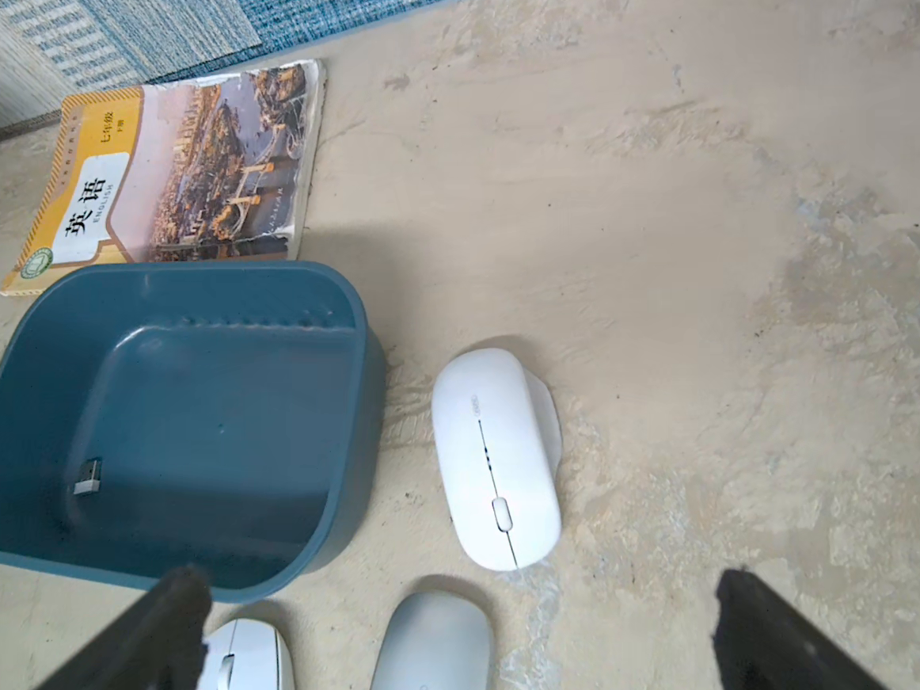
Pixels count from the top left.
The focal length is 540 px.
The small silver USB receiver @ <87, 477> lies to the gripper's left.
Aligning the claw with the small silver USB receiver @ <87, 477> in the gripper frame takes 25.6cm left and 17.4cm down.
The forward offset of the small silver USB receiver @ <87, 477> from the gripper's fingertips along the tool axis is 21.0cm.
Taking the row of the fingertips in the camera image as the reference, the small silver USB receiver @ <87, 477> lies above it.
